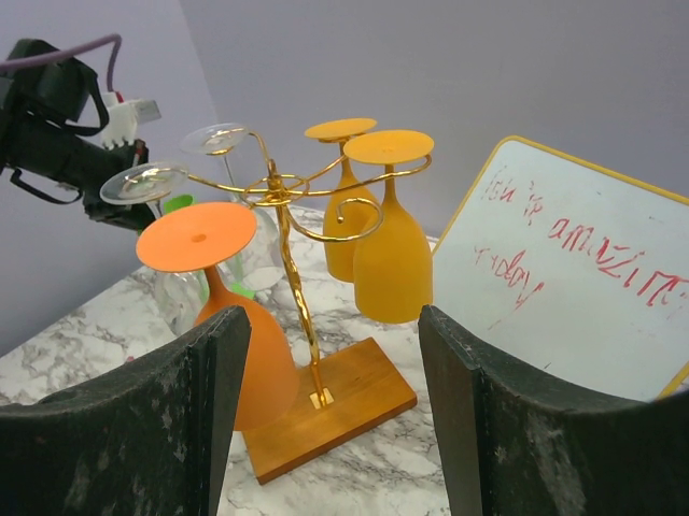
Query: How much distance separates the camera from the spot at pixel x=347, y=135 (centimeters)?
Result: 40.4
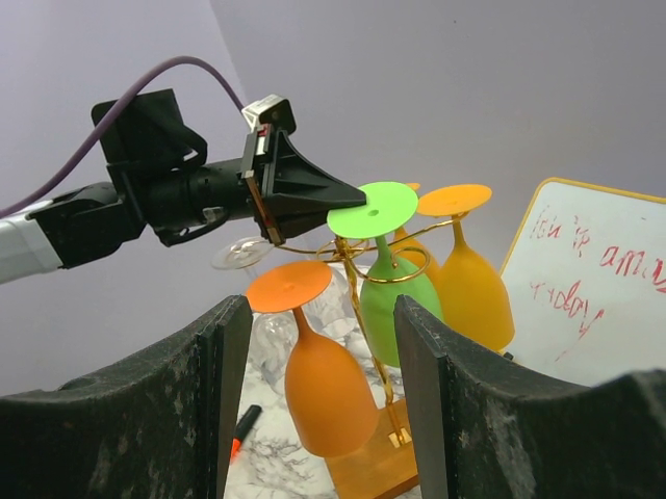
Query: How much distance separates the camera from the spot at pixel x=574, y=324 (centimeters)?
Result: 53.5
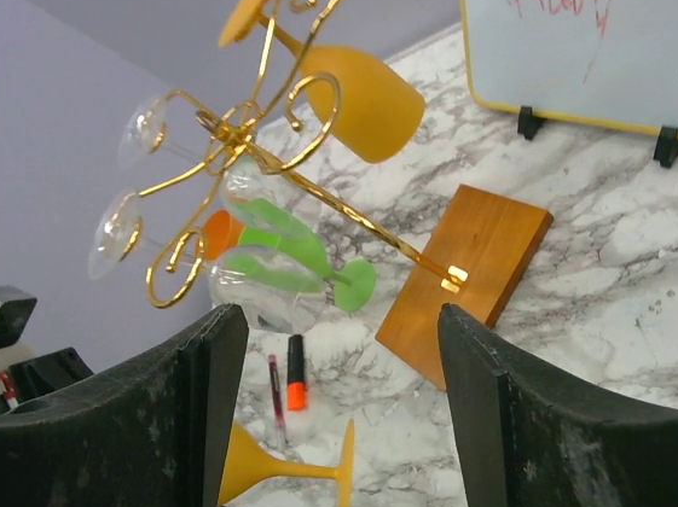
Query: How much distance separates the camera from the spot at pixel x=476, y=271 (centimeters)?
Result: 49.9
